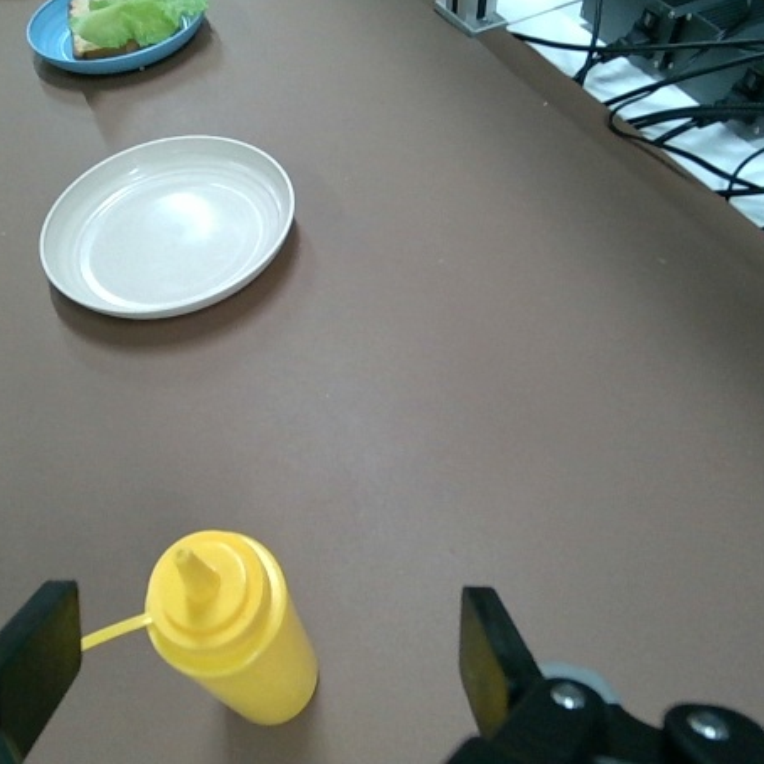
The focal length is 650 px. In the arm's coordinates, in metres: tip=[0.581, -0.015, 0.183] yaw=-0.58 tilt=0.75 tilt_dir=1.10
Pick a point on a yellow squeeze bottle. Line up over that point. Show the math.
Yellow squeeze bottle: pixel (222, 621)
Spot straight below the gripper: (336, 711)
Gap right in the picture ≈ -0.022 m
Gap up in the picture ≈ 0.005 m
Picture right, in the arm's axes = (cos(yaw), sin(yaw)) = (cos(-0.58), sin(-0.58)) = (0.836, -0.548)
Picture up, in the arm's axes = (-sin(yaw), cos(yaw)) = (0.548, 0.836)
Move = gap right × picture right + gap up × picture up = -0.022 × (0.836, -0.548) + 0.005 × (0.548, 0.836) = (-0.016, 0.016) m
Goal = tip + move = (0.581, -0.015) + (-0.016, 0.016) = (0.565, 0.001) m
Distance to move = √((-0.016)² + 0.016²) = 0.023 m
Lined up before the move (within 0.02 m)? 0.023 ≥ 0.02, so no
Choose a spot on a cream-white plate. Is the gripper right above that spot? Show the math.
Cream-white plate: pixel (167, 226)
Spot straight below the gripper: (336, 711)
Gap right in the picture ≈ -0.127 m
Gap up in the picture ≈ 0.353 m
Picture right, in the arm's axes = (cos(yaw), sin(yaw)) = (cos(-0.58), sin(-0.58)) = (0.836, -0.548)
Picture up, in the arm's axes = (-sin(yaw), cos(yaw)) = (0.548, 0.836)
Move = gap right × picture right + gap up × picture up = -0.127 × (0.836, -0.548) + 0.353 × (0.548, 0.836) = (0.087, 0.365) m
Goal = tip + move = (0.581, -0.015) + (0.087, 0.365) = (0.668, 0.350) m
Distance to move = √(0.087² + 0.365²) = 0.375 m
Lined up (within 0.02 m)? 0.375 ≥ 0.02, so no
